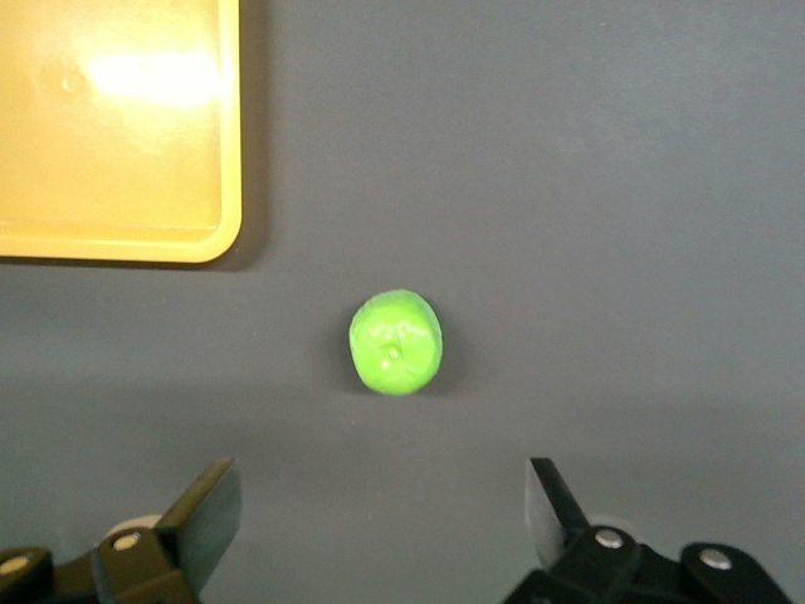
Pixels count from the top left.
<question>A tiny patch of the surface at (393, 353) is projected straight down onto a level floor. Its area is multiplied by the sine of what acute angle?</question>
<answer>86°.</answer>
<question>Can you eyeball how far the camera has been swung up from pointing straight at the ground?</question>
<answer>9°.</answer>
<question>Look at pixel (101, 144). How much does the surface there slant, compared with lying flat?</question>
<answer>0°.</answer>
